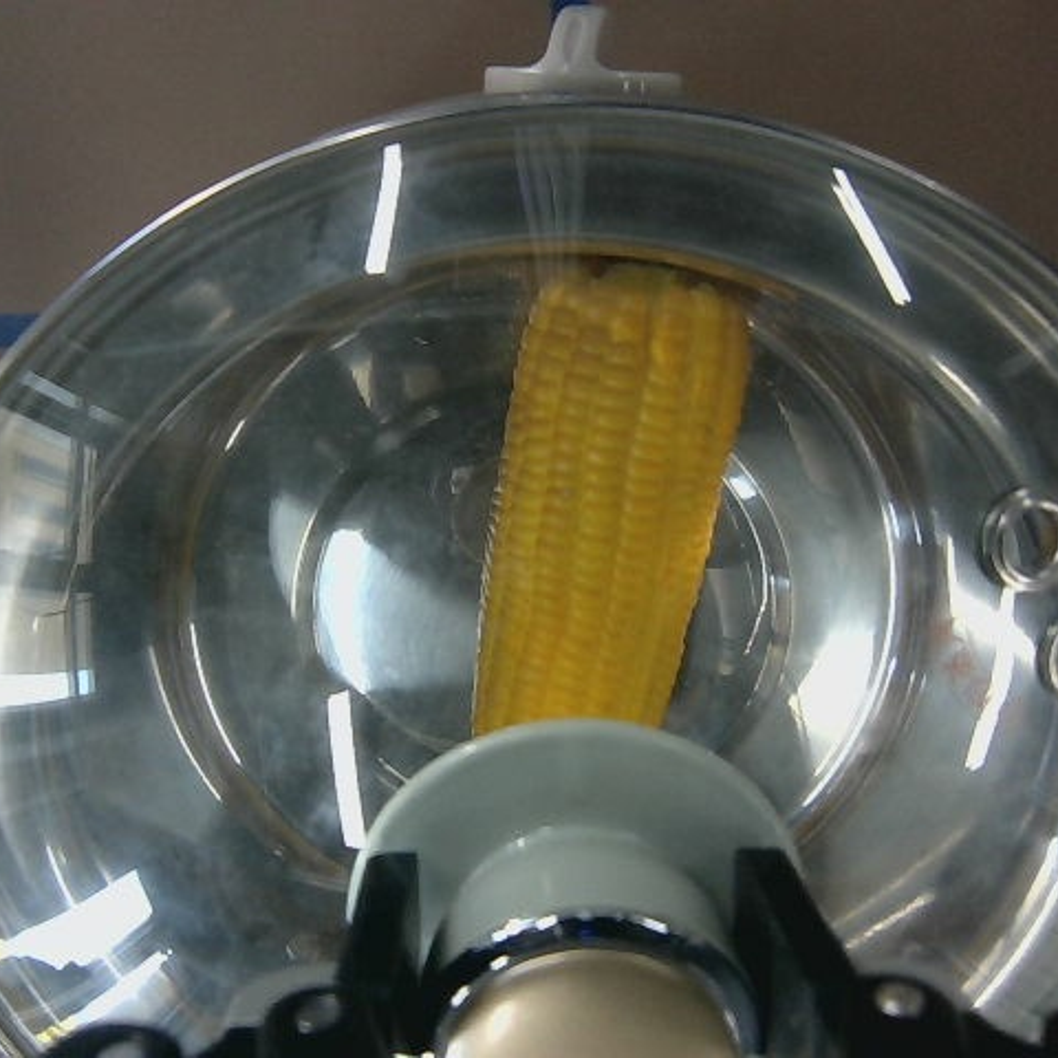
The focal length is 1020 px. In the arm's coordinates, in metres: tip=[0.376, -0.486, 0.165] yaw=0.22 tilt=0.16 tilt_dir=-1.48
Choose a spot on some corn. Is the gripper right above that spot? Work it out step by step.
Corn: pixel (616, 508)
Going straight down, the gripper lands at: (559, 712)
Gap right in the image ≈ 0.012 m
Gap up in the image ≈ 0.048 m
Image right, in the arm's axes = (cos(yaw), sin(yaw)) = (cos(0.22), sin(0.22)) = (0.976, 0.218)
Image up, in the arm's axes = (-sin(yaw), cos(yaw)) = (-0.218, 0.976)
Move = gap right × image right + gap up × image up = 0.012 × (0.976, 0.218) + 0.048 × (-0.218, 0.976) = (0.001, 0.049) m
Target = tip + move = (0.376, -0.486) + (0.001, 0.049) = (0.377, -0.437) m
Distance to move = √(0.001² + 0.049²) = 0.049 m
Lined up (within 0.02 m)? 0.049 ≥ 0.02, so no
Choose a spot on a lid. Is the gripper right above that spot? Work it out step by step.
Lid: pixel (186, 574)
Going straight down, the gripper lands at: (559, 712)
Gap right in the image ≈ -0.086 m
Gap up in the image ≈ 0.029 m
Image right, in the arm's axes = (cos(yaw), sin(yaw)) = (cos(0.22), sin(0.22)) = (0.976, 0.218)
Image up, in the arm's axes = (-sin(yaw), cos(yaw)) = (-0.218, 0.976)
Move = gap right × image right + gap up × image up = -0.086 × (0.976, 0.218) + 0.029 × (-0.218, 0.976) = (-0.090, 0.010) m
Target = tip + move = (0.376, -0.486) + (-0.090, 0.010) = (0.286, -0.476) m
Distance to move = √((-0.090)² + 0.010²) = 0.091 m
Lined up (within 0.02 m)? 0.091 ≥ 0.02, so no
